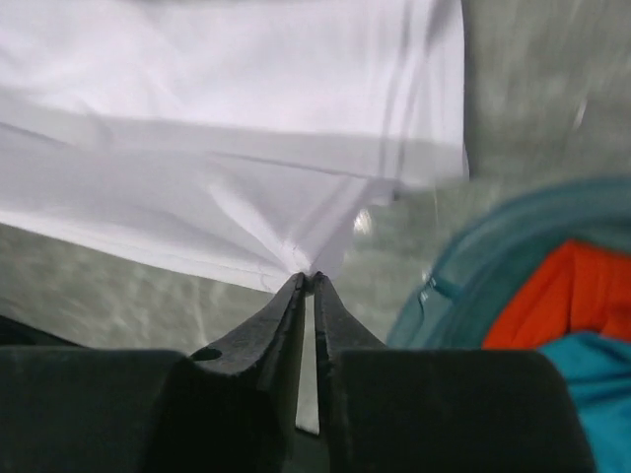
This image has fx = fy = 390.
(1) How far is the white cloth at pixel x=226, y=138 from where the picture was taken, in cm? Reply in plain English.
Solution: Looking through the camera, the white cloth at pixel x=226, y=138 is about 27.9 centimetres away.
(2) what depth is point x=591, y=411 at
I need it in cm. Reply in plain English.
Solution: The distance between the camera and point x=591, y=411 comes out to 21.4 centimetres.
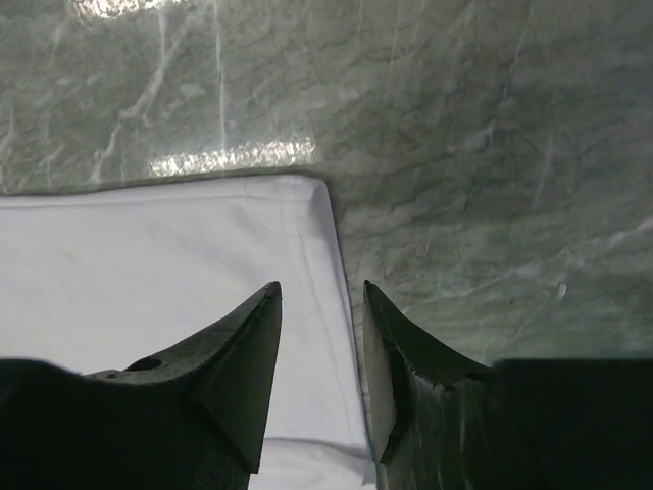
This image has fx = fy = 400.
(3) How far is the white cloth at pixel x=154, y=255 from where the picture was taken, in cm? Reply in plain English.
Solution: Looking through the camera, the white cloth at pixel x=154, y=255 is about 19.8 centimetres away.
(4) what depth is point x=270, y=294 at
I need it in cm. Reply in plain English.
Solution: The distance between the camera and point x=270, y=294 comes out to 13.1 centimetres.
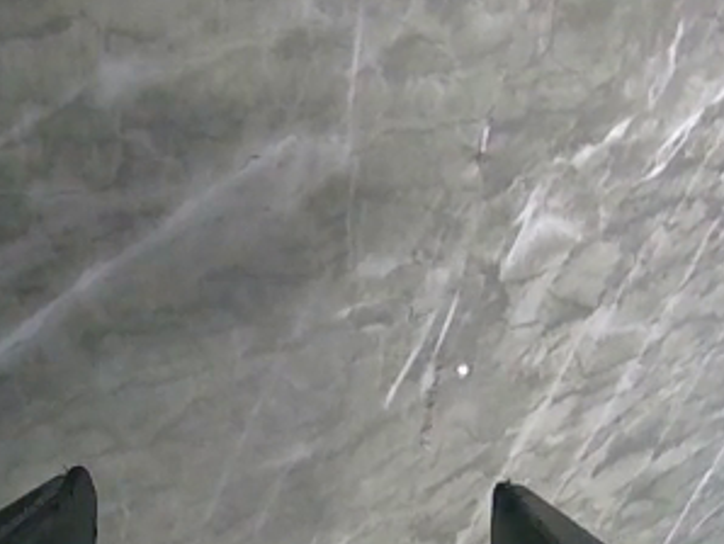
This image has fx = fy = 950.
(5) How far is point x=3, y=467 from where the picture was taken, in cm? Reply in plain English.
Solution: Looking through the camera, point x=3, y=467 is about 16.8 centimetres away.
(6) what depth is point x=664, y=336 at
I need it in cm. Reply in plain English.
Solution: The distance between the camera and point x=664, y=336 comes out to 27.3 centimetres.
